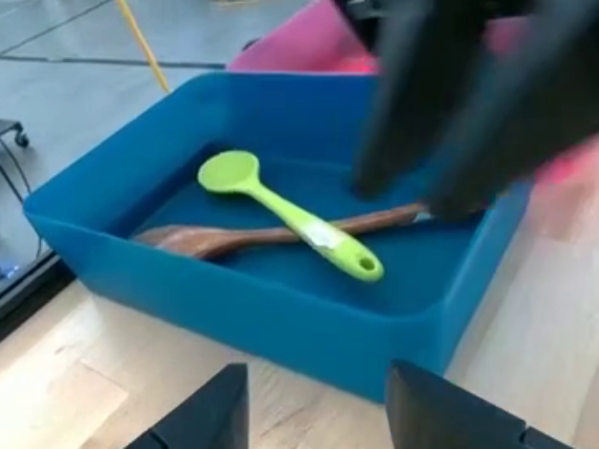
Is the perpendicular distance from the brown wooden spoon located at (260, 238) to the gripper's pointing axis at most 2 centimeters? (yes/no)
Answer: No.
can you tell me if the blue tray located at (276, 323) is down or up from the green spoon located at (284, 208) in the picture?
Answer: Down.
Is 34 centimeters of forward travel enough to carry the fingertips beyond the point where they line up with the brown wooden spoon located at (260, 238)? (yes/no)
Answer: Yes.
